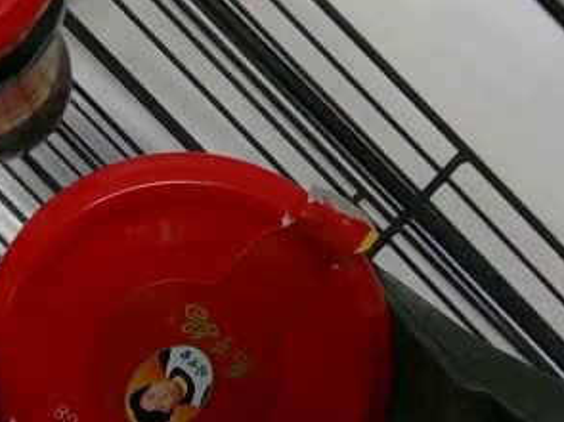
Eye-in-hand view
How far is the red-capped jar at (184, 358) away from the surface at (98, 12)? Use m. Leave out the unit.
Answer: 0.371
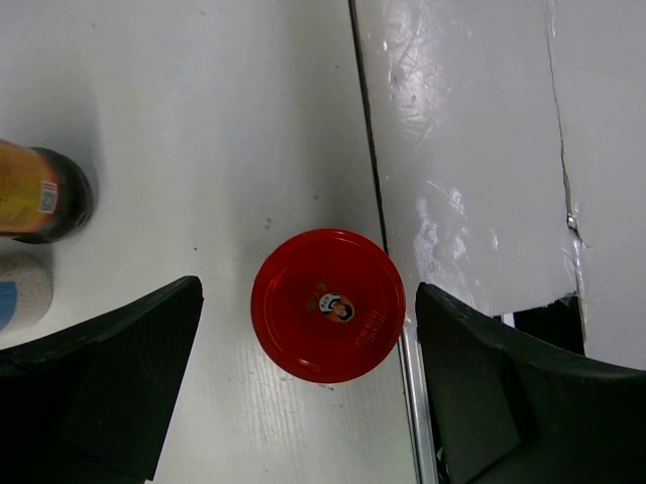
How far is the surface at (59, 67) away from the red cap at (328, 306)? Use m. Leave out the unit.
Answer: 0.273
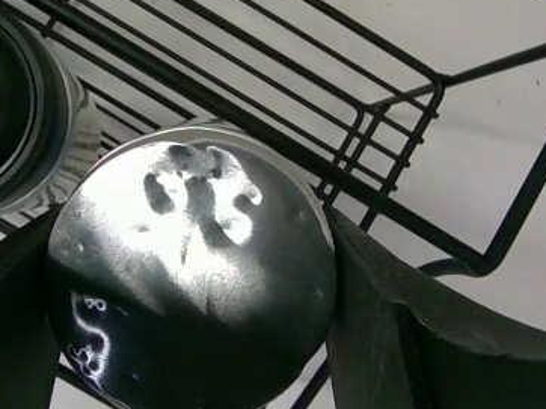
How far is the surface at (299, 343) away from the pale-capped jar at (193, 269)? Use m. Leave out the unit.
Answer: 0.025
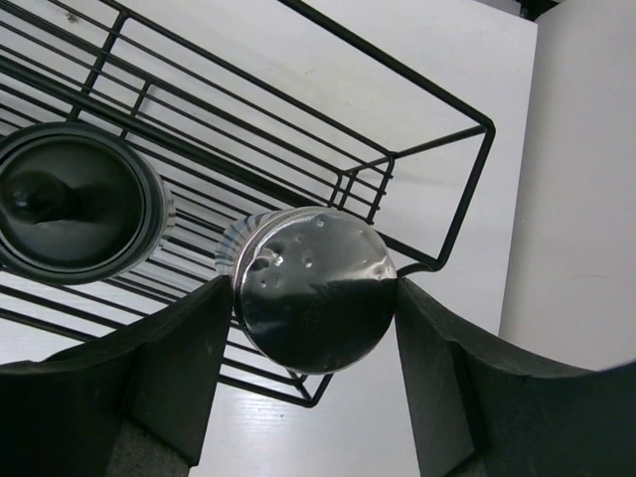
How far is the surface at (459, 55) away from the black cap at (75, 204)? Use m. Leave out the unit.
Answer: 0.478
